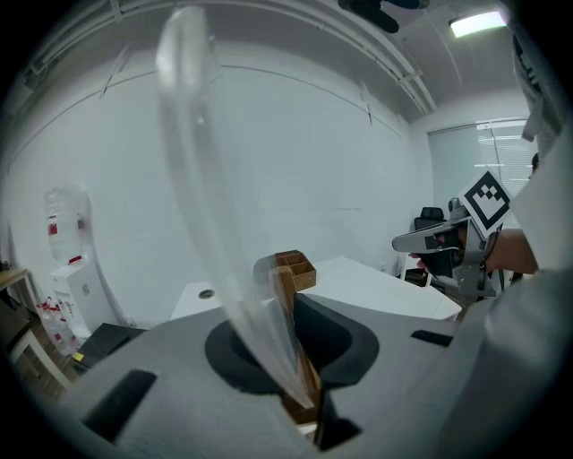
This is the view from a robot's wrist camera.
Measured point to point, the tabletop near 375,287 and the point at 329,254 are 587 mm apart.
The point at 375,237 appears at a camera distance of 1311 mm.
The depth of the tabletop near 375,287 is 487 mm.
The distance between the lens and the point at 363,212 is 1181 mm.
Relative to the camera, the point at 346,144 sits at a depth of 1025 mm.
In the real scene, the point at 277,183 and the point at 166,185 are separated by 653 mm, point to point.
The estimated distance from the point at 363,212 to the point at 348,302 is 1000 mm.
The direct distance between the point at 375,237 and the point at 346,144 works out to 975 mm.
